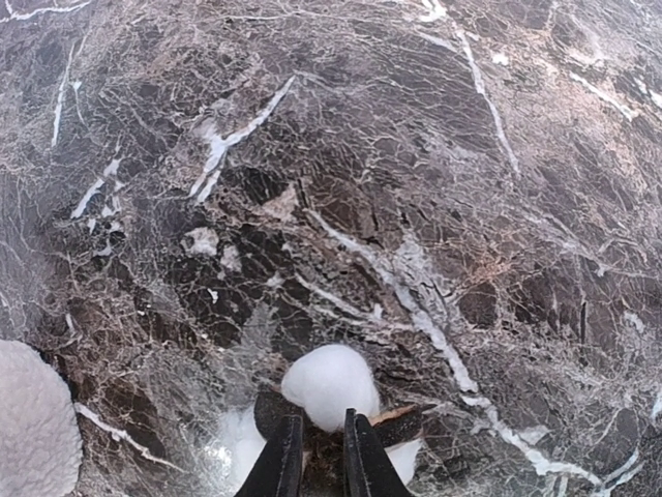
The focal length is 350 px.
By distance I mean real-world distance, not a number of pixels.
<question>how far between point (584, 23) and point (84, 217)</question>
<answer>29.6 cm</answer>
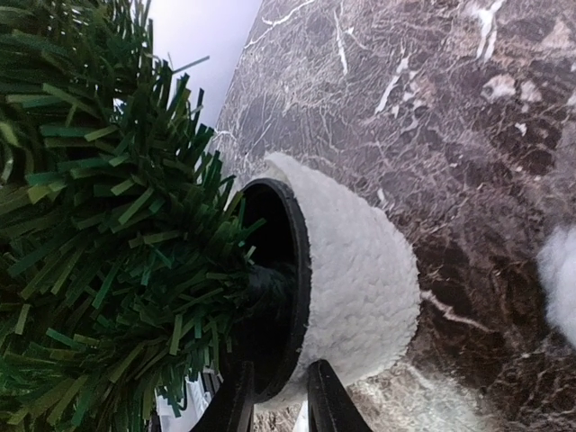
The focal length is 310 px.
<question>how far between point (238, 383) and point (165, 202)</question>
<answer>5.6 cm</answer>
